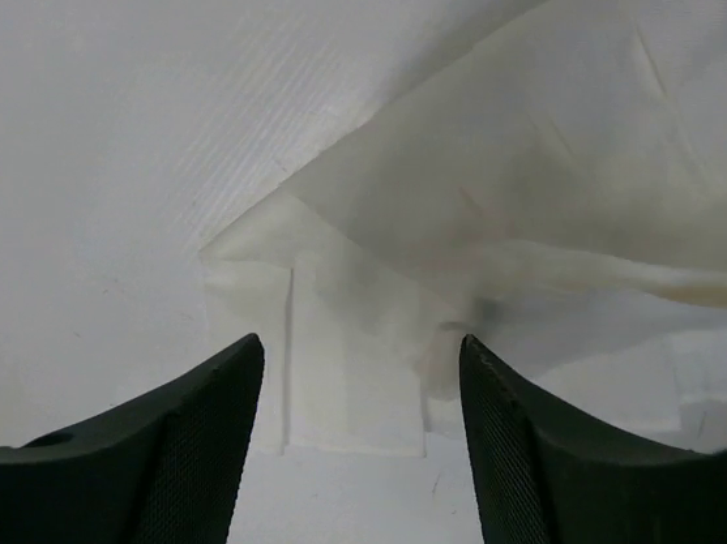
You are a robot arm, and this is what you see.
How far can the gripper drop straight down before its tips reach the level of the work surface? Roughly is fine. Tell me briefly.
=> The tips are 10 cm up.
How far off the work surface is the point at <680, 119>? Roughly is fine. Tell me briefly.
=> Its height is 0 cm.
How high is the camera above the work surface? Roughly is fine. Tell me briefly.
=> It's 24 cm up.
